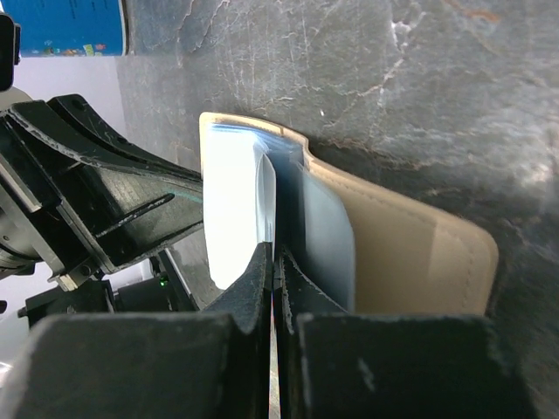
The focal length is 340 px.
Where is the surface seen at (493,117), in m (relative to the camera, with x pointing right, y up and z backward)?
(0.047, 0.020, -0.074)

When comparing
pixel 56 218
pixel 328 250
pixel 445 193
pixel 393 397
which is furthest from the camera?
pixel 56 218

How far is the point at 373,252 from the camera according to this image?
11.3 centimetres

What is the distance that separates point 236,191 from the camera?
174 millimetres

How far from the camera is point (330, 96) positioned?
0.382 feet

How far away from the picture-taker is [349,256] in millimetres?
118

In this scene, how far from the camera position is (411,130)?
0.303 feet

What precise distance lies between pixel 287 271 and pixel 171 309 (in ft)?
1.099

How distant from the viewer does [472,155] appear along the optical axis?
0.261 ft

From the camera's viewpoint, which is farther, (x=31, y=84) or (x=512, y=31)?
(x=31, y=84)

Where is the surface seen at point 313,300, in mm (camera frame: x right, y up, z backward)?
(9, -23, -86)

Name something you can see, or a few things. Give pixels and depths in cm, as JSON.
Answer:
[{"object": "holder", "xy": [410, 262], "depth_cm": 10.0}, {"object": "pale card", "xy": [231, 209], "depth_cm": 17.8}]

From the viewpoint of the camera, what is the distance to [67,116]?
19.2 cm

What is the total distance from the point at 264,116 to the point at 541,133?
4.38 inches

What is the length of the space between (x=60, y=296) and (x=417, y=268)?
1.250 feet

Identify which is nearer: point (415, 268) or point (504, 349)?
point (504, 349)

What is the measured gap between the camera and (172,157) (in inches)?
12.57

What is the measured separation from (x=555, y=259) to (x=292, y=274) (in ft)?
0.214
